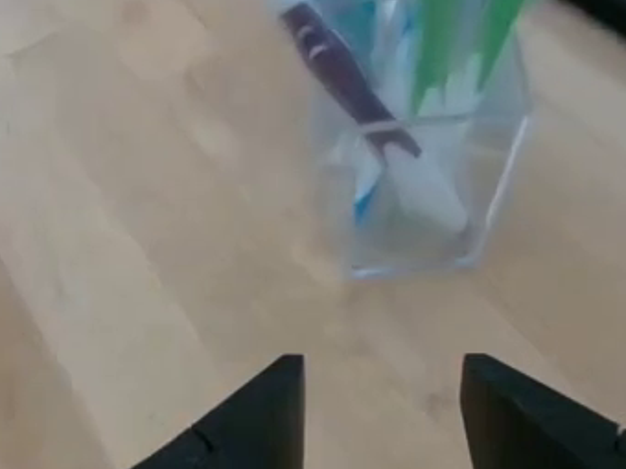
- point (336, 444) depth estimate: 19.0 cm
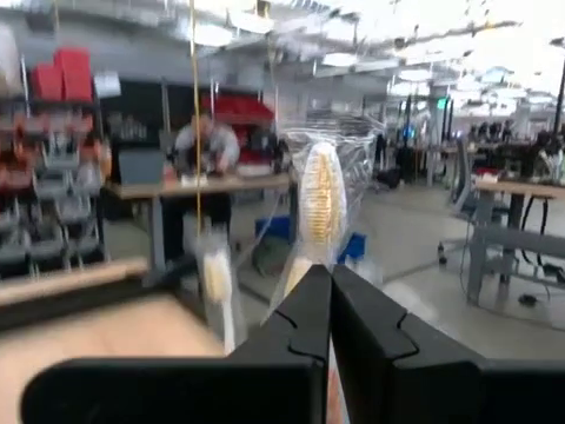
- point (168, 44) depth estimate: 468.9 cm
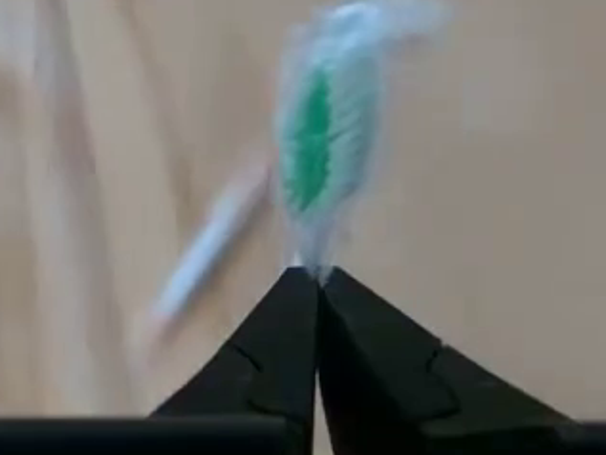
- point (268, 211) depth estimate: 24.2 cm
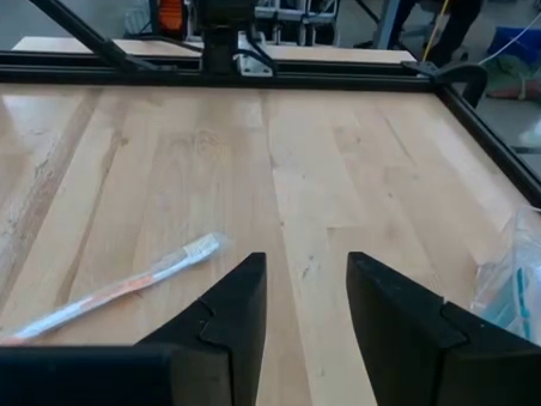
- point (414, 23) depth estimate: 293.9 cm
